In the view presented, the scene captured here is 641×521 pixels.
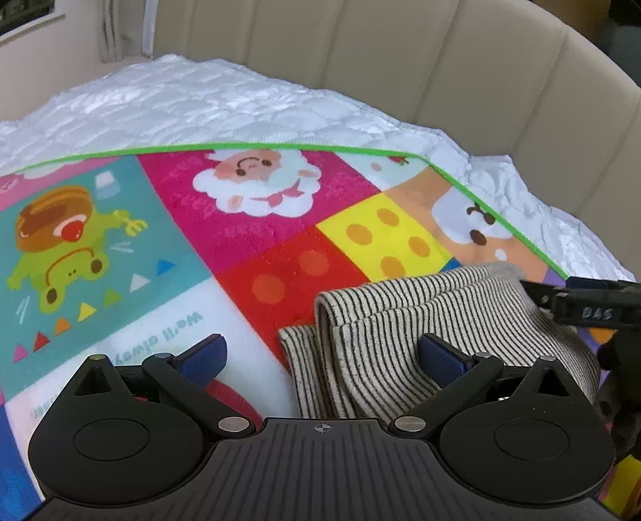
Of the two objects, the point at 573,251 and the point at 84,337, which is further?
the point at 573,251

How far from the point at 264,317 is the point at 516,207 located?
1.255ft

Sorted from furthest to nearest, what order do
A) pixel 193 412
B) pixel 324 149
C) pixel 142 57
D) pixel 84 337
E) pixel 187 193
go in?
1. pixel 142 57
2. pixel 324 149
3. pixel 187 193
4. pixel 84 337
5. pixel 193 412

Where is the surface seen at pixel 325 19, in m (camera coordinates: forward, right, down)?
(0.404, 0.005, -0.441)

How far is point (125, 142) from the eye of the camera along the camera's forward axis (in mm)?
277

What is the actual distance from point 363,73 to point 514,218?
1.145 feet

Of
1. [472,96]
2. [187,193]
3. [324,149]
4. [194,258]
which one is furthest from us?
[472,96]

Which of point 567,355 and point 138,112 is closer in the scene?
point 567,355

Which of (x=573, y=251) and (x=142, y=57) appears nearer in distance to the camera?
(x=573, y=251)

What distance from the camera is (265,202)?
0.250 m

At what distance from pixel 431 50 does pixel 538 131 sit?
0.733ft

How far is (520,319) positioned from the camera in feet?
0.495

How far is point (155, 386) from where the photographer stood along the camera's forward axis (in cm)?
7.7

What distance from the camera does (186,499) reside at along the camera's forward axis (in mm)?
36

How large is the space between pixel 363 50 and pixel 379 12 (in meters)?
0.081

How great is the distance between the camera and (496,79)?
35.2 cm

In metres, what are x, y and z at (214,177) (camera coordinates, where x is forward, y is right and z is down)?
(0.258, -0.101, -0.081)

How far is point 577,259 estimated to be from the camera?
33.0 centimetres

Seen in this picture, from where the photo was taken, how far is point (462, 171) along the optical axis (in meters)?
0.394

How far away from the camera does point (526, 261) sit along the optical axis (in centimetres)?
27.9

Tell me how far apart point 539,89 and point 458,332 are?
466 mm

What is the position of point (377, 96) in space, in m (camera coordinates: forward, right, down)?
(0.463, 0.099, -0.296)

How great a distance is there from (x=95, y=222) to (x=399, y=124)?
0.461 meters
